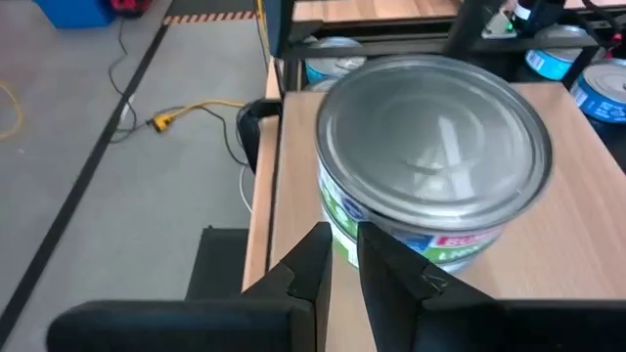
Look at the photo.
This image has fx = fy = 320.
The point at 206,91 is more remote from the camera than the point at 485,257 by 1506mm.
The point at 204,94 is more remote from the camera than the point at 149,194 by 339mm.
The point at 359,16 is more remote from the camera than the point at 475,140 by 431mm.
The Euclidean distance from the point at 206,91 to the point at 359,16 measures 1309mm.
The estimated depth of the point at 383,209 from the camera is 94mm.
The straight-line distance between the point at 485,257 and the point at 383,209 is 92mm.
